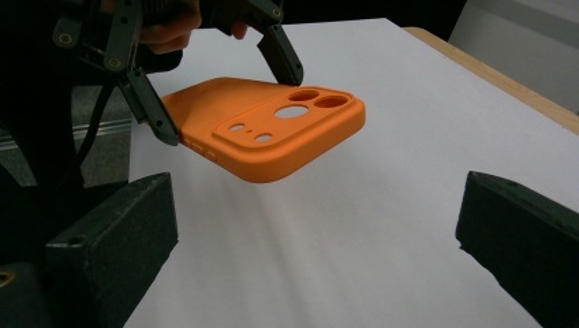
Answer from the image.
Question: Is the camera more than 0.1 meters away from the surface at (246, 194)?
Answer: Yes

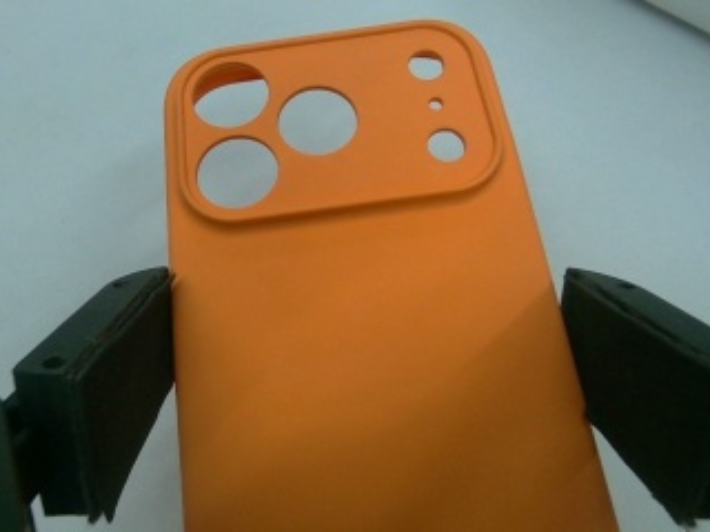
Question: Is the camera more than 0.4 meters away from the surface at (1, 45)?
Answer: No

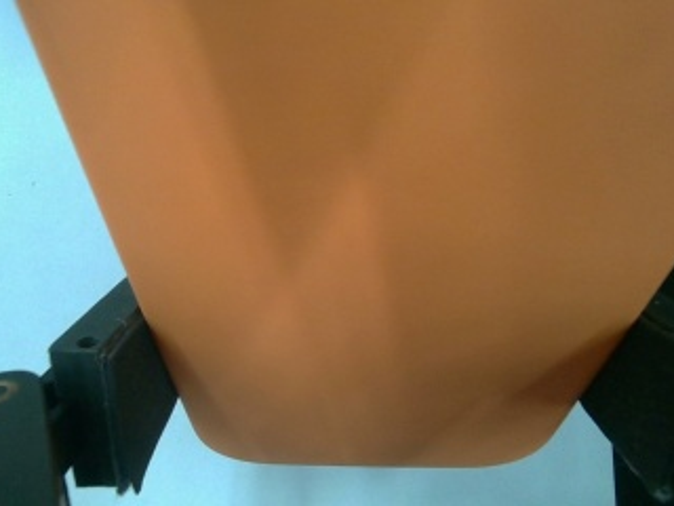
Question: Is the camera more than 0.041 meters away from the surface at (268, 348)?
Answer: Yes

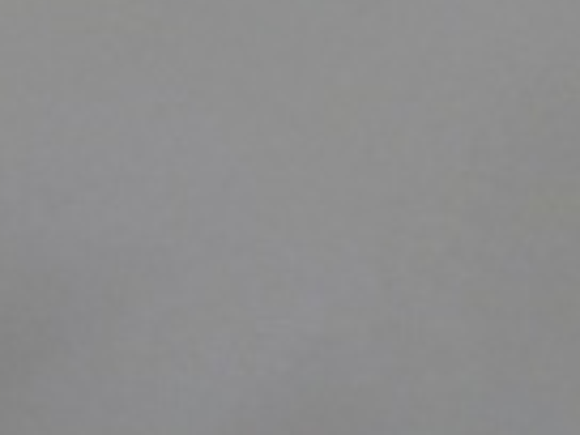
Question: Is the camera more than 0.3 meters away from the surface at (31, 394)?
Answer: No

